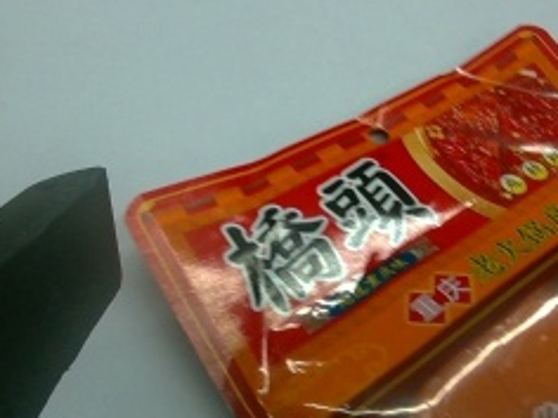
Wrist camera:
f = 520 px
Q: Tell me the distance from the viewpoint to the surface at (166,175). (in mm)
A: roughly 178 mm
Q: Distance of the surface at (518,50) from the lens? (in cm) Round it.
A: roughly 21 cm
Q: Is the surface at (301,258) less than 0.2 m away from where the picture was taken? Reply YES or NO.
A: YES
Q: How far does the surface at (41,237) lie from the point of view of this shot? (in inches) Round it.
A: roughly 3 in
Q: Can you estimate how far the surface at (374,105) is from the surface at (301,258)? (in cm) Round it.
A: roughly 8 cm
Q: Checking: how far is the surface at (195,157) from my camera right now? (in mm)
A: roughly 183 mm
